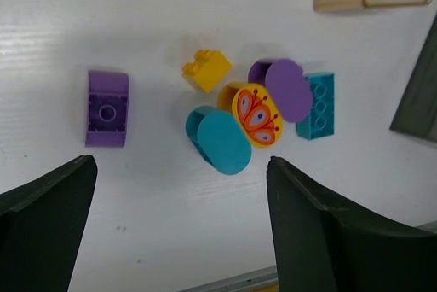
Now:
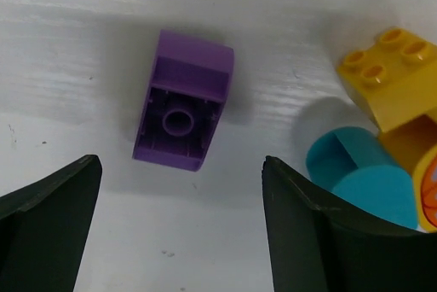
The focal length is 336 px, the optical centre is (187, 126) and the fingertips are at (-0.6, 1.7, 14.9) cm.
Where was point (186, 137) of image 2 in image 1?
[113, 121]
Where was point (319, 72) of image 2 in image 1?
[174, 79]
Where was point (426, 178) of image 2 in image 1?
[239, 114]
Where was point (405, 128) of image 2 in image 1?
[221, 93]
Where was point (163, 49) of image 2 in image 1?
[92, 76]
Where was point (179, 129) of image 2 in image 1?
[108, 117]
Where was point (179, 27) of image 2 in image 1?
[97, 68]
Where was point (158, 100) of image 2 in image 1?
[94, 102]
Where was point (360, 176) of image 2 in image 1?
[206, 120]
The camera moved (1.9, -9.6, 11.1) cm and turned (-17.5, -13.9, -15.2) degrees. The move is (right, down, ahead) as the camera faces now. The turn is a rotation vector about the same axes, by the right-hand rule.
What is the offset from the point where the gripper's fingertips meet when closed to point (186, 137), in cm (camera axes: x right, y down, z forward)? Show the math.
Same point in image 1: (113, 121)
Lens distortion: small
Corrected for the turn = (113, 121) rotated by (17.5, 13.9, 15.2) degrees = (212, 7)
Shift in y = 7 - 137 = -130 px
Pixels from centre = 7 - 126 = -119 px
Depth = (focal length * move down - pixels from centre * move ahead) / shift = (336 * (-9.6) - (-119) * 11.1) / (-130) = (-3225.6 - (-1320.9)) / (-130) = -1904.7 / (-130) = 14.7 cm
Right of the camera = (x - centre x) * depth / focal length = (186 - 187) * 14.7 / 336 = 0.0 cm
Down from the camera = (y - centre y) * depth / focal length = (137 - 126) * 14.7 / 336 = 0.5 cm
Offset = (right, down, depth) - fingertips = (0.0, 0.5, 14.7) - (-0.6, 1.7, 14.9) = (0.6, -1.2, -0.2) cm
Between the fingers? maybe
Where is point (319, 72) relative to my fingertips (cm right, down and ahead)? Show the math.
Same point in image 1: (174, 79)
Lens distortion: small
Corrected for the turn = (174, 79) rotated by (17.5, 13.9, 15.2) degrees = (288, -26)
Shift in y = -26 - 72 = -98 px
Pixels from centre = -26 - 126 = -152 px
Depth = (focal length * move down - pixels from centre * move ahead) / shift = (336 * (-9.6) - (-152) * 11.1) / (-98) = (-3225.6 - (-1687.2)) / (-98) = -1538.4 / (-98) = 15.7 cm
Right of the camera = (x - centre x) * depth / focal length = (319 - 187) * 15.7 / 336 = 6.2 cm
Down from the camera = (y - centre y) * depth / focal length = (72 - 126) * 15.7 / 336 = -2.5 cm
Offset = (right, down, depth) - fingertips = (6.2, -2.5, 15.7) - (-0.6, 1.7, 14.9) = (6.8, -4.2, 0.8) cm
Between the fingers? no
